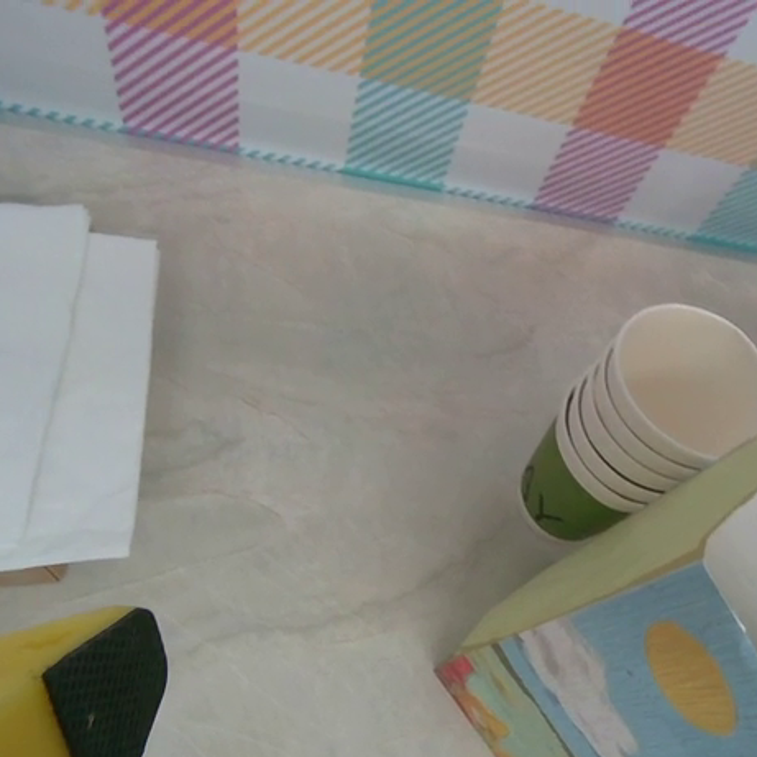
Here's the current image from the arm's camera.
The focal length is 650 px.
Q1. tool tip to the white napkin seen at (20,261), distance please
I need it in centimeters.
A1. 38

